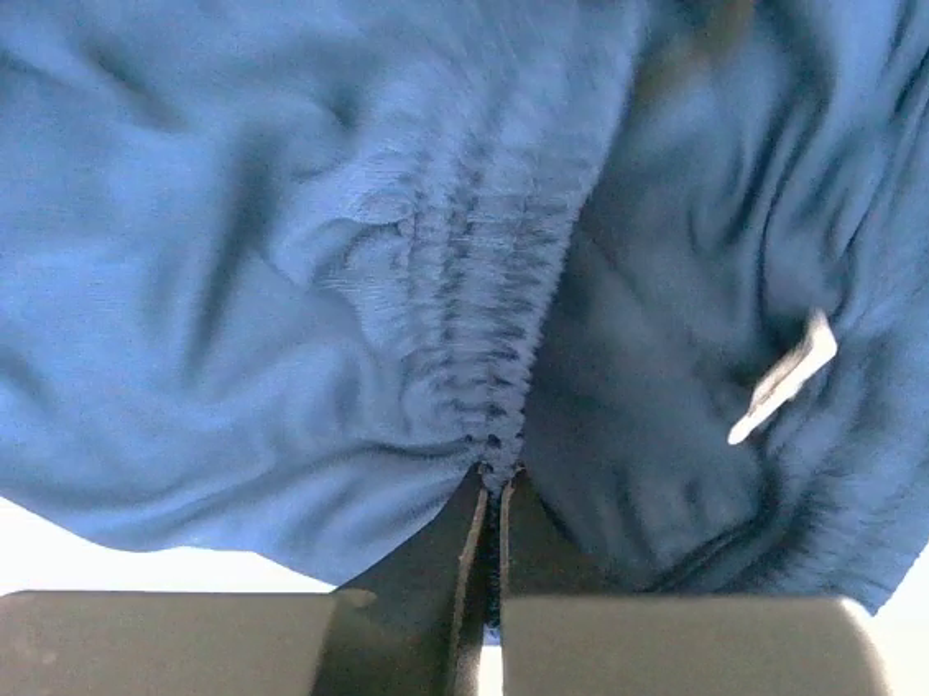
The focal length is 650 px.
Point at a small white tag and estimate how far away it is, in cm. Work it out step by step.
Position in the image: (785, 379)
Endpoints: (735, 444), (830, 326)
Span in pixels = √((830 − 735)² + (444 − 326)²) = 151 px
True span ≈ 4.1 cm
Depth = focal length × true span / span in pixels = 650 × 4.1 / 151 = 17.6 cm
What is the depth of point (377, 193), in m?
0.166
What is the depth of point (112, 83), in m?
0.170
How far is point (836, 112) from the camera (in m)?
0.152
